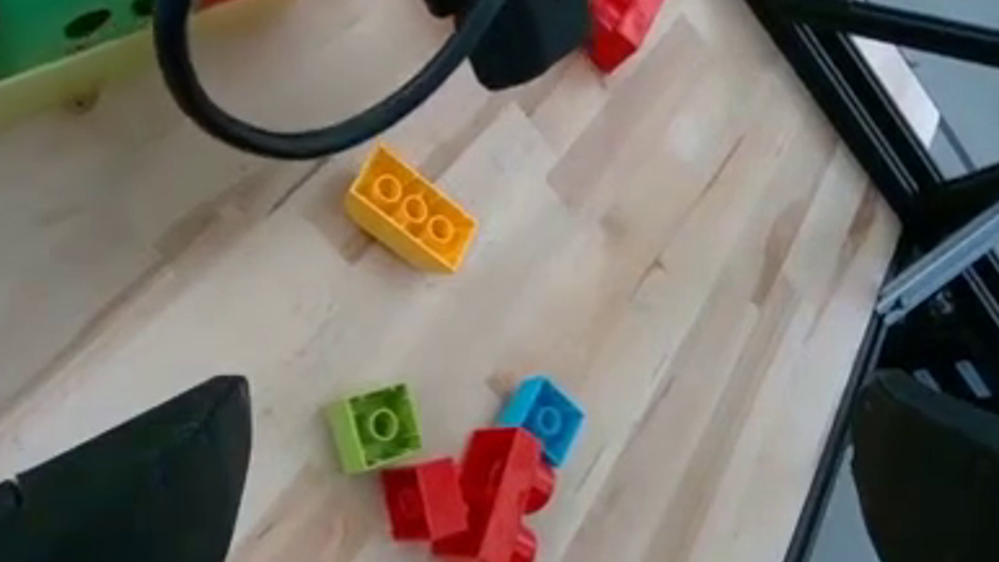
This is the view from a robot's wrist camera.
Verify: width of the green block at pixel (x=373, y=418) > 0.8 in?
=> Yes
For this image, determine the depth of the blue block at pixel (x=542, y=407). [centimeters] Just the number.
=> 40.8
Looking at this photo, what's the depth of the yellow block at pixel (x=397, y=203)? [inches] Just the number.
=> 15.7
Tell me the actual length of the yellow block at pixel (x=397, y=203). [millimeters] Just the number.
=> 63
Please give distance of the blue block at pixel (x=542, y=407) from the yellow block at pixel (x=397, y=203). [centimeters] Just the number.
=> 12.1
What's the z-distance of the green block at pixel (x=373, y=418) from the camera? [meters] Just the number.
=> 0.362
